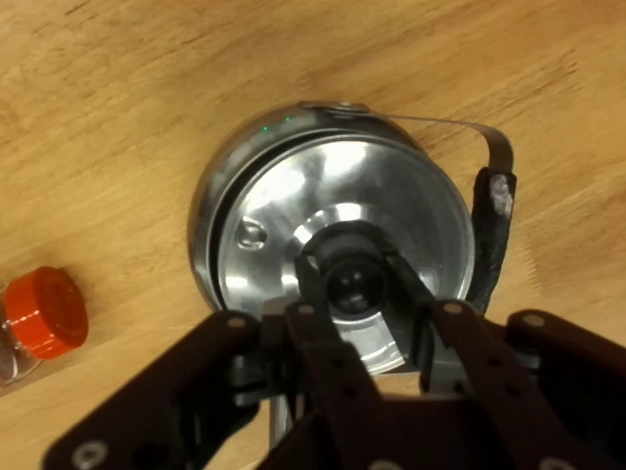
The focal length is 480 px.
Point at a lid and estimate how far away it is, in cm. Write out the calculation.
Location: (42, 297)
Endpoints: (28, 272), (65, 352)
Size in pixels = sqrt((65 - 28)**2 + (352 - 272)**2) = 88 px
Physical size ~ 4.1 cm
Distance from the camera = focal length * physical size / size in pixels = 480 * 4.1 / 88 = 22.4 cm
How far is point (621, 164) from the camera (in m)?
0.263
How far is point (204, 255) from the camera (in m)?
0.179
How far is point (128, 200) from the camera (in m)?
0.244
